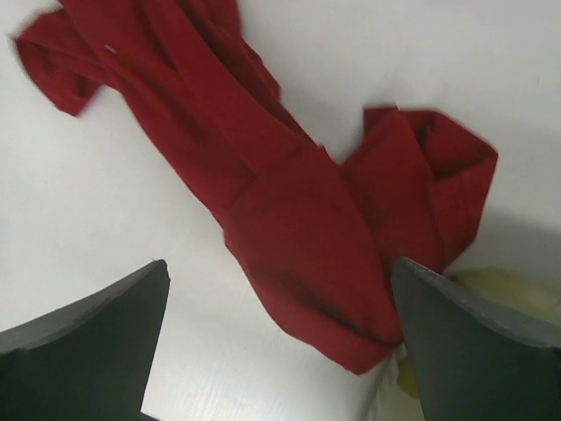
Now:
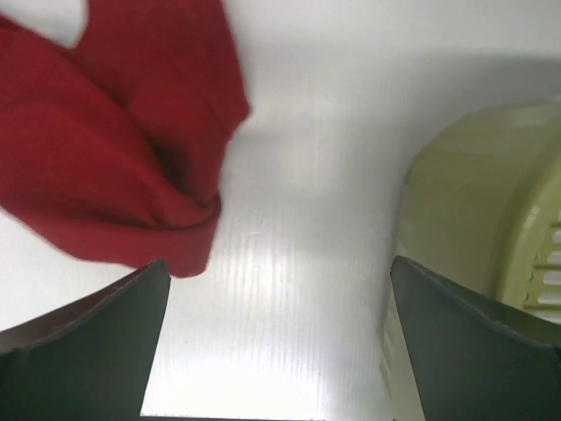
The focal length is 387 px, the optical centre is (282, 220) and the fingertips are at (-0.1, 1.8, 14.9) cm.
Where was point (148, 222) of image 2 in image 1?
[357, 329]
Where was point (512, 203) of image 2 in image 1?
out of view
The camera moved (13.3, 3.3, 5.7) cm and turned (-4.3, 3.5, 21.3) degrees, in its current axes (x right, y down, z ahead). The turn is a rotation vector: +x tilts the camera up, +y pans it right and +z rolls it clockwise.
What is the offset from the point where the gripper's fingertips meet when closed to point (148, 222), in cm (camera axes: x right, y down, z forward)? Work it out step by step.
Same point in image 1: (357, 329)
Lens distortion: small
With the camera's turn undone = (357, 329) rotated by (4.3, -3.5, -21.3) degrees = (360, 269)
Disparity in x = 360 − 148 = 212 px
Pixels from centre = 360 − 282 = 78 px
Depth = (focal length × move right − pixels from centre × move ahead) ÷ disparity = (387 × 13.3 − 78 × 5.7) ÷ 212 = (5147.1 − 444.6) ÷ 212 = 4702.5 ÷ 212 = 22.2 cm
Right of the camera = (x − centre x) × depth ÷ focal length = (148 − 282) × 22.2 ÷ 387 = -7.7 cm
Down from the camera = (y − centre y) × depth ÷ focal length = (222 − 220) × 22.2 ÷ 387 = 0.1 cm
From the fingertips = (right, down, depth) − fingertips = (-7.7, 0.1, 22.2) − (-0.1, 1.8, 14.9) = (-7.6, -1.7, 7.3) cm
Is that point where the fingertips would close? no
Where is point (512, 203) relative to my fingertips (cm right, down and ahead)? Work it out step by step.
Same point in image 1: out of view, so can't triangulate
Depth ≈ 13.7 cm
Right of the camera = (x − centre x) × depth ÷ focal length = (512 − 282) × 13.7 ÷ 387 = 8.1 cm
Down from the camera = (y − centre y) × depth ÷ focal length = (203 − 220) × 13.7 ÷ 387 = -0.6 cm
From the fingertips = (right, down, depth) − fingertips = (8.1, -0.6, 13.7) − (-0.1, 1.8, 14.9) = (8.2, -2.4, -1.2) cm
Is that point where the fingertips would close? no
